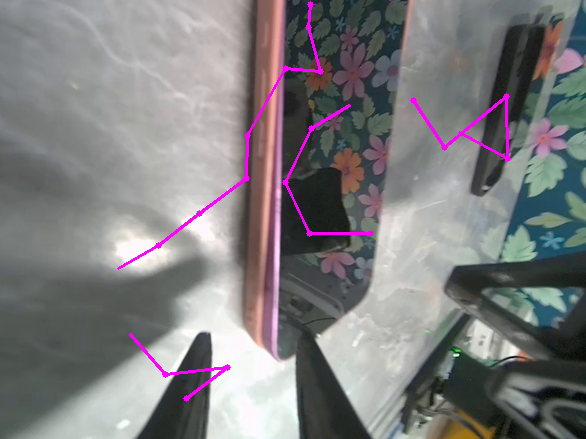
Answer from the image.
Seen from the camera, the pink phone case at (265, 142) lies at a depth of 0.093 meters.
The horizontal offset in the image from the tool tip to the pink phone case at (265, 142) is 0.004 meters right.
